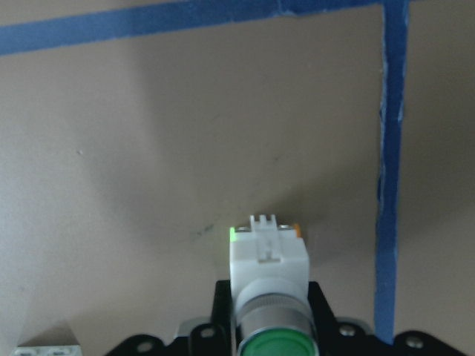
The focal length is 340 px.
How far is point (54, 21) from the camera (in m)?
0.125
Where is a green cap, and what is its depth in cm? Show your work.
Pixel: (276, 341)
Opposite edges: (247, 342), (312, 342)
Size in pixels = 312 - 247 = 65 px
True size ~ 2.1 cm
Depth = focal length * true size / size in pixels = 340 * 2.1 / 65 = 11.0 cm
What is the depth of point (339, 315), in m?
0.184
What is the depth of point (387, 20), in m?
0.129
